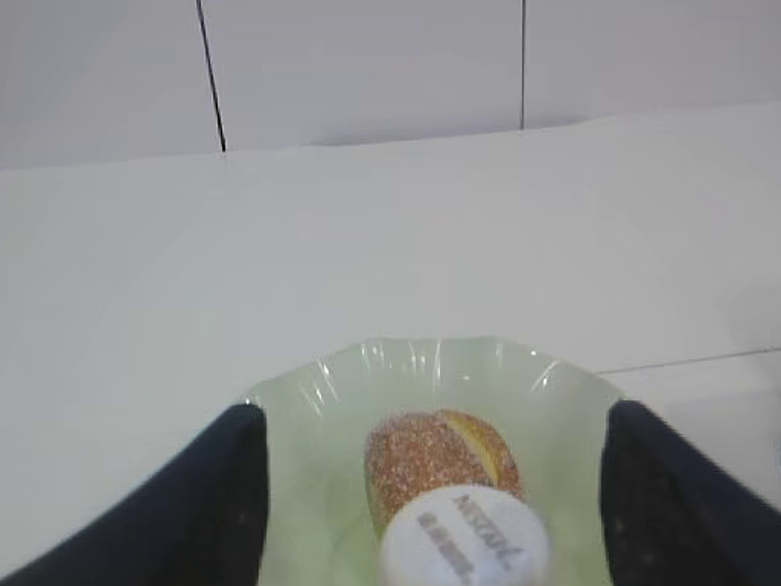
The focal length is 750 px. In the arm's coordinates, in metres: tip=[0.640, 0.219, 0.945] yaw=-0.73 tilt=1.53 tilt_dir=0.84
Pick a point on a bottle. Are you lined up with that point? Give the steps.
Bottle: at (466, 553)
Going straight down, the gripper lands at: (434, 574)
Error right in the picture ≈ 0.007 m
Error up in the picture ≈ 0.005 m
Picture right, in the arm's axes = (cos(yaw), sin(yaw)) = (cos(-0.73), sin(-0.73)) = (0.745, -0.667)
Picture up, in the arm's axes = (-sin(yaw), cos(yaw)) = (0.667, 0.745)
Move = error right × picture right + error up × picture up = 0.007 × (0.745, -0.667) + 0.005 × (0.667, 0.745) = (0.009, -0.001) m
Target = tip + move = (0.640, 0.219) + (0.009, -0.001) = (0.649, 0.218) m
Distance to move = √(0.009² + (-0.001)²) = 0.009 m
Lined up (within 0.02 m)? 0.009 < 0.02, so yes
